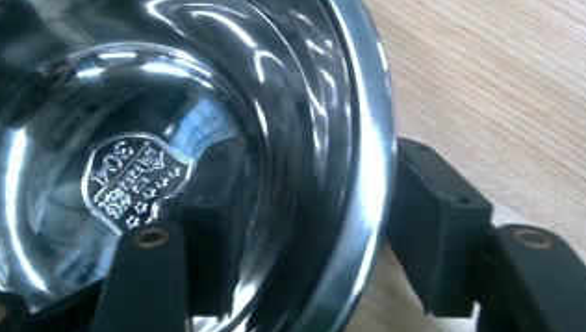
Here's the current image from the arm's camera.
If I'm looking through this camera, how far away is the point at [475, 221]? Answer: 2.8 in
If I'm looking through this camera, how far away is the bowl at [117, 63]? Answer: 4.1 in
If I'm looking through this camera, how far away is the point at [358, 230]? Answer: 2.5 in
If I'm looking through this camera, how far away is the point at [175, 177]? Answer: 3.9 in
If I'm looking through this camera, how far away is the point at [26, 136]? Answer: 4.0 in
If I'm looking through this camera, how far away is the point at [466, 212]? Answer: 2.8 in
